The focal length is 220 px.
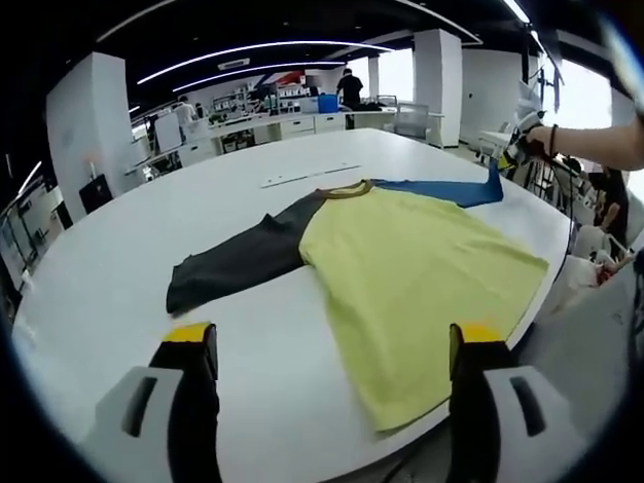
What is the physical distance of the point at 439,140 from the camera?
10.882 ft

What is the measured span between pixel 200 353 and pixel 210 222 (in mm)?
407

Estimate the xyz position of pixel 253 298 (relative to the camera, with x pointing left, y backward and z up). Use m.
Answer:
(0.087, -0.260, -0.073)

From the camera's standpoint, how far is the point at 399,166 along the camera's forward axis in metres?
0.593

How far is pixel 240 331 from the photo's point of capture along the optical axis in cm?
22.2

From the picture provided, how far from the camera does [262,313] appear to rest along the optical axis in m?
0.240

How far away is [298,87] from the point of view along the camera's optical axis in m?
5.034

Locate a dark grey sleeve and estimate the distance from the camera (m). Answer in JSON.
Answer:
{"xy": [235, 267], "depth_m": 0.299}

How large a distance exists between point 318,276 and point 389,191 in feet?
0.883

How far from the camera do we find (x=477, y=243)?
29.3cm

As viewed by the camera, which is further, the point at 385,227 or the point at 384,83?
the point at 384,83

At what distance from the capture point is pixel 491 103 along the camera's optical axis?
2912 mm

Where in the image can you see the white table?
(105, 271)

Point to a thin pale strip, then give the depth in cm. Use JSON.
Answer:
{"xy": [308, 178], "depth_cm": 55.8}

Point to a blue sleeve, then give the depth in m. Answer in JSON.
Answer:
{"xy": [445, 190], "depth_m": 0.444}

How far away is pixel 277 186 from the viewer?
0.531 m

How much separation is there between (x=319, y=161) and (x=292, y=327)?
561 mm

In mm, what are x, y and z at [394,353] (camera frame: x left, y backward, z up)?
(-70, -184, -110)

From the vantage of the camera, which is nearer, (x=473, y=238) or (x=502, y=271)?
(x=502, y=271)

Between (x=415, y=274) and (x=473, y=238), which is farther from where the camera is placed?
(x=473, y=238)

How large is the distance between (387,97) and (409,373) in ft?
17.010
